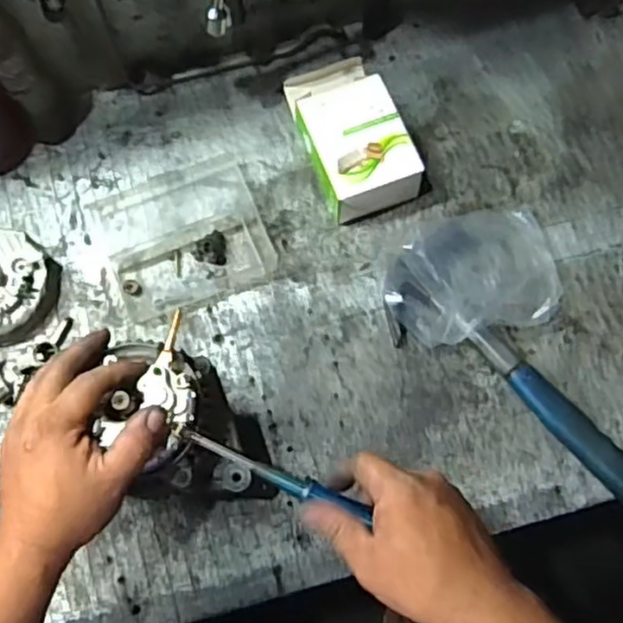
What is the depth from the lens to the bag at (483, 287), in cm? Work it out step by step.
Edges: (382, 298), (553, 257)
Real span parallel to the image plane: about 17.1 cm
Apparent span = sqrt((553 - 382)^2 + (298 - 257)^2) = 176 px
Focal length: about 670 px
Depth = focal length * real span / apparent span = 670 * 17.1 / 176 = 65.1 cm
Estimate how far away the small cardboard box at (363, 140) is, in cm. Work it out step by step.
Edges: (329, 65), (385, 210)
Real span parallel to the image plane: about 16.2 cm
Apparent span = sqrt((385 - 329)^2 + (210 - 65)^2) = 155 px
Depth = focal length * real span / apparent span = 670 * 16.2 / 155 = 70.0 cm
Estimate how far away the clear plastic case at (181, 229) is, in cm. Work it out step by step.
Edges: (108, 277), (260, 215)
Real span parallel to the image plane: about 17.2 cm
Apparent span = sqrt((260 - 108)^2 + (277 - 215)^2) = 164 px
Depth = focal length * real span / apparent span = 670 * 17.2 / 164 = 70.3 cm
